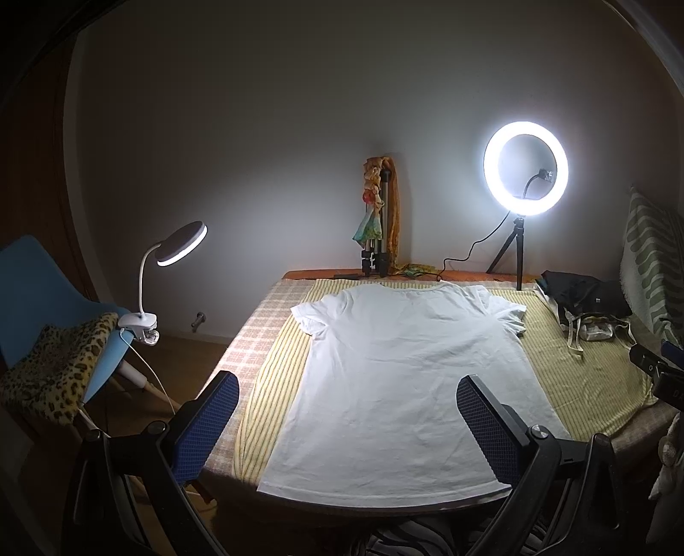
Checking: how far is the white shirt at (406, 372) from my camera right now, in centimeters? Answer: That's 42.3 centimeters.
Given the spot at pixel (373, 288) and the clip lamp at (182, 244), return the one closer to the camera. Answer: It's the clip lamp at (182, 244).
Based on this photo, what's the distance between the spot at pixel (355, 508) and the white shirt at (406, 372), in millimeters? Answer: Best guess: 241 millimeters.
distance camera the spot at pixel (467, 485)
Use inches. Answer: Close to 9.4 inches.
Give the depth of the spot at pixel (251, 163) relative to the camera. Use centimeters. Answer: Looks like 68.7 centimeters.
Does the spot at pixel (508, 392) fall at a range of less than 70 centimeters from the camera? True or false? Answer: True
